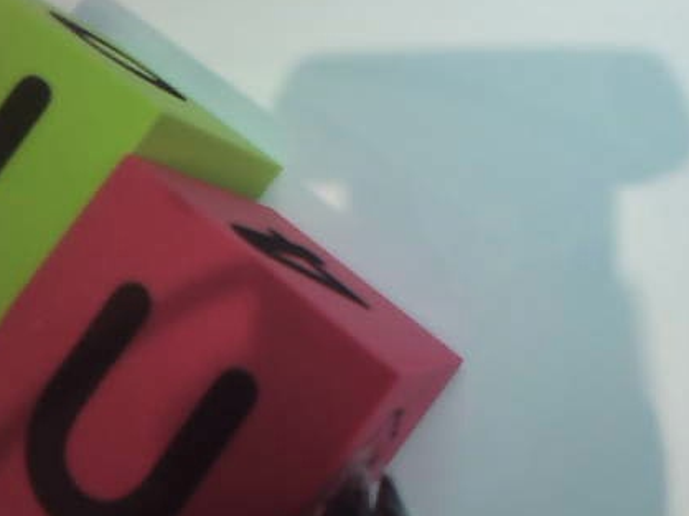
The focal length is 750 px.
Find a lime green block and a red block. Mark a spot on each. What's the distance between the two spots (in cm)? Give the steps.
Lime green block: at (23, 106), depth ≈ 10.5 cm
Red block: at (180, 384), depth ≈ 9.6 cm
Gap across the image ≈ 4.4 cm
Depth gap = 10.5 - 9.6 = 0.9 cm
Total distance = √(gap across the image² + depth gap²) = √(4.4² + 0.9²) = 4.5 cm
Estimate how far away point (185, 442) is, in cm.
9.5
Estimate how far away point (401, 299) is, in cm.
14.5
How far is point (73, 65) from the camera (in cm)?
10.6
